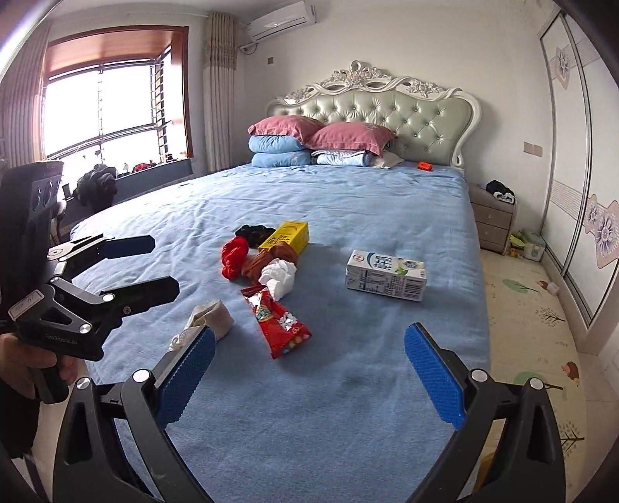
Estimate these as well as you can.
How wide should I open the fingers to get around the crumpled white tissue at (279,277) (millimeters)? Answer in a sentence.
A grasp on the crumpled white tissue at (279,277) requires a jaw opening of about 44 millimeters.

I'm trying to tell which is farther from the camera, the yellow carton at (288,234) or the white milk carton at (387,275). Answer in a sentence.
Between the yellow carton at (288,234) and the white milk carton at (387,275), the object deeper in the scene is the yellow carton.

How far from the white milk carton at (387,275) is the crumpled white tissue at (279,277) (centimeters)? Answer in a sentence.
The 3D distance between the crumpled white tissue at (279,277) and the white milk carton at (387,275) comes to 13.9 centimeters.

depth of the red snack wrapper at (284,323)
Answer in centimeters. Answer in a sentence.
From the viewpoint of this photo, the red snack wrapper at (284,323) is 24.8 centimeters away.

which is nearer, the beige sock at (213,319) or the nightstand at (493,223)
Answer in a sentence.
The beige sock at (213,319) and the nightstand at (493,223) differ in depth, and the closer of them is the beige sock.

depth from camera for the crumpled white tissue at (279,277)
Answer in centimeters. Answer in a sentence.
The crumpled white tissue at (279,277) appears at a camera distance of 29.8 centimeters.

